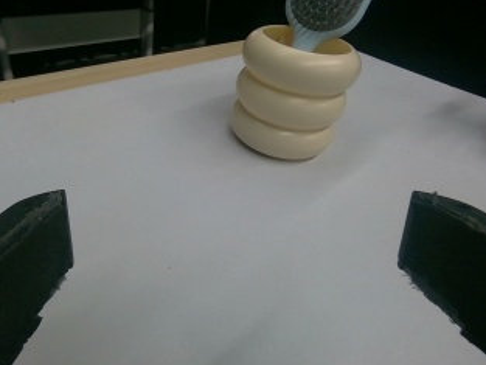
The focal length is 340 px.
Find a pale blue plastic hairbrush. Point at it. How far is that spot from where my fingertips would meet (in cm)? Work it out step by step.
Where the fingertips would meet: at (233, 202), depth ~ 11.4 cm
Pale blue plastic hairbrush: at (325, 14), depth ~ 28.7 cm
Ahead = object depth - fingertip depth = 28.7 - 11.4 = 17.3 cm
Right of the fingertips ~ 9.3 cm
Down from the fingertips ~ -14.9 cm
Straight-line distance = sqrt(ahead**2 + right**2 + down**2) = sqrt(17.3**2 + 9.3**2 + (-14.9)**2) = 24.7 cm
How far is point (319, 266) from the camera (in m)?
0.229
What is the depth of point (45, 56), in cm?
189.2
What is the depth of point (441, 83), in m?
0.559
